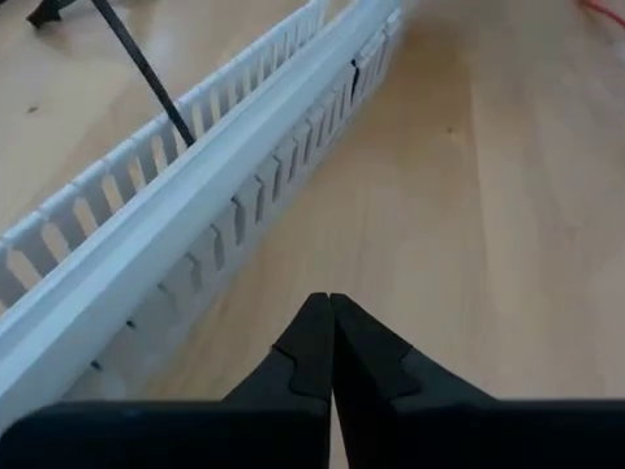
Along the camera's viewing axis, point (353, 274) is 18.6 centimetres out.
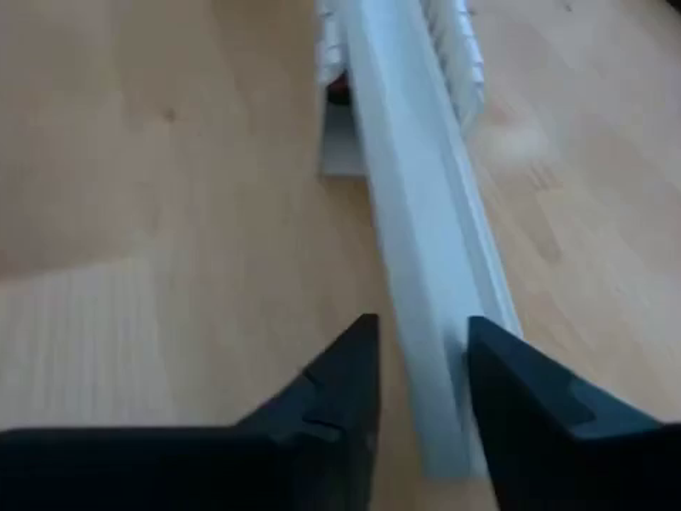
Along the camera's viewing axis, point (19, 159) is 16.3 centimetres out.
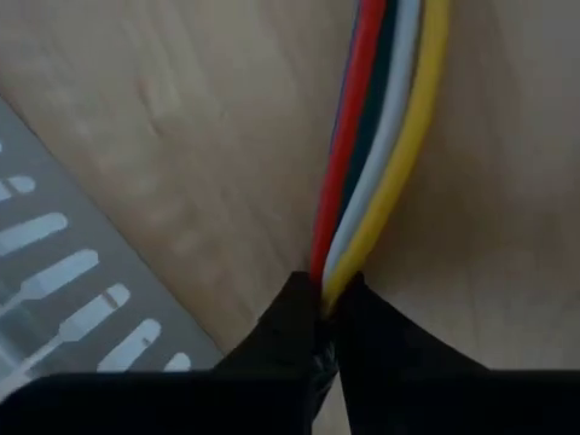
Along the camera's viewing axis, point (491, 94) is 7.6 centimetres out.
